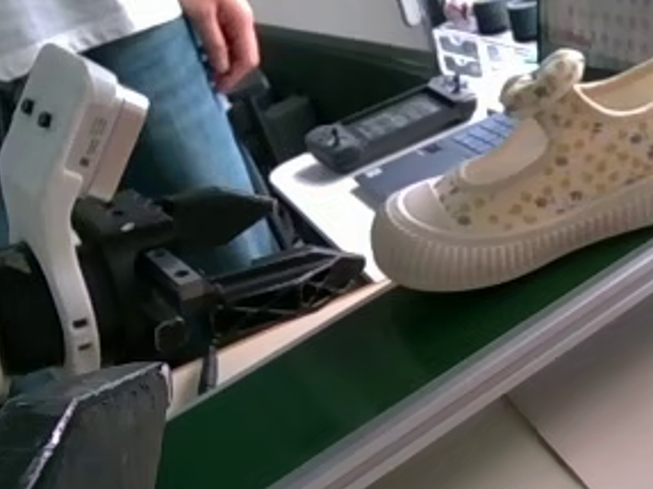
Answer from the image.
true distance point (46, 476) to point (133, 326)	10.4 inches
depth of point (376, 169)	37.5 inches
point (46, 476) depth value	2.7 inches
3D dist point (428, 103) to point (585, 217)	25.8 inches
